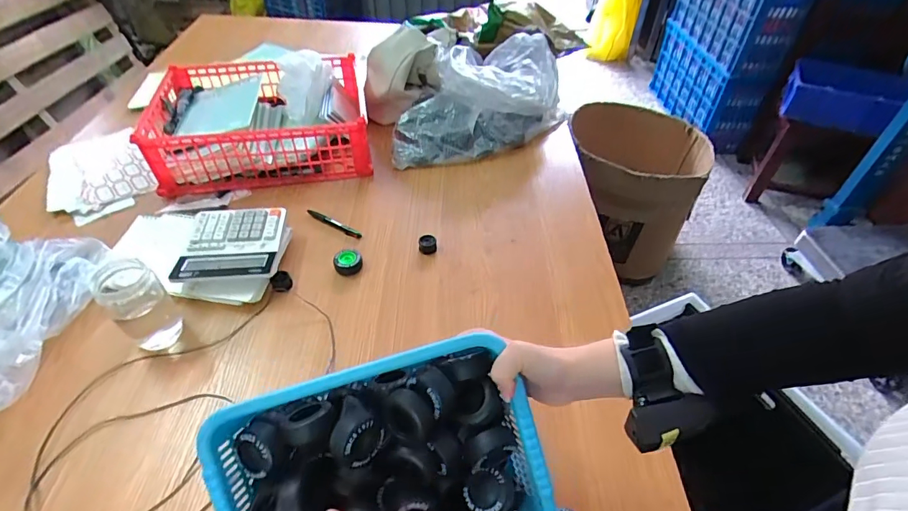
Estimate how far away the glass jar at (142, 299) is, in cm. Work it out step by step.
Endpoints: (105, 263), (175, 344)
Physical span ≈ 16.8 cm
Span in pixels = √((175 - 105)² + (344 - 263)²) = 107 px
Focal length ≈ 450 px
Depth = focal length × physical span / span in pixels = 450 × 16.8 / 107 = 70.7 cm
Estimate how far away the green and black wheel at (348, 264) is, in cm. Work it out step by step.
Endpoints: (333, 262), (363, 262)
Physical span ≈ 5.6 cm
Span in pixels = 363 - 333 = 30 px
Depth = focal length × physical span / span in pixels = 450 × 5.6 / 30 = 84.0 cm
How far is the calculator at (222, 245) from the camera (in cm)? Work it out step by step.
Endpoints: (170, 280), (286, 210)
Physical span ≈ 24.7 cm
Span in pixels = √((286 - 170)² + (280 - 210)²) = 135 px
Depth = focal length × physical span / span in pixels = 450 × 24.7 / 135 = 82.3 cm
